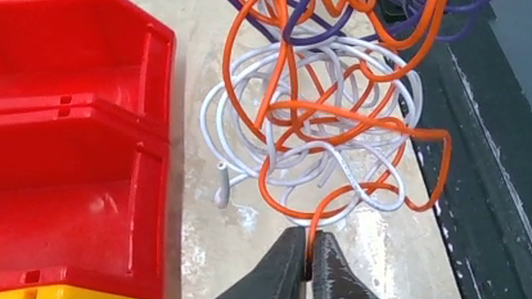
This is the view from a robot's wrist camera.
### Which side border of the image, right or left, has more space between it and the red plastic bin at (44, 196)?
right

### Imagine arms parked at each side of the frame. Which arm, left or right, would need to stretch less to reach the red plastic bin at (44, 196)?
left

